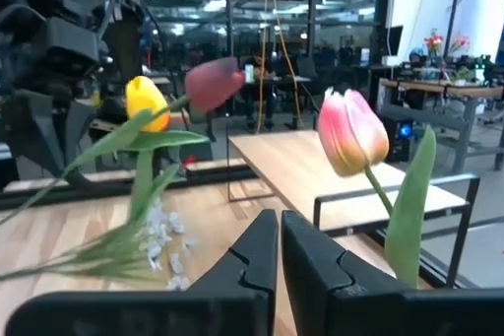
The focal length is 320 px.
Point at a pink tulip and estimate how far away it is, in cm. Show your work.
Pixel: (351, 131)
Opposite edges: (322, 142), (375, 115)
Size in the image = √((375 − 322)² + (142 − 115)²) = 59 px
True size ≈ 3.4 cm
Depth = focal length × true size ÷ size in the image = 320 × 3.4 ÷ 59 = 18.4 cm
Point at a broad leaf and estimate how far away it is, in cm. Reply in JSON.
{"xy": [402, 246], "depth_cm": 18.8}
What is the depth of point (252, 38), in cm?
443.3
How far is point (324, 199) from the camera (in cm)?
30.6
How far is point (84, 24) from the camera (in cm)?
30.3
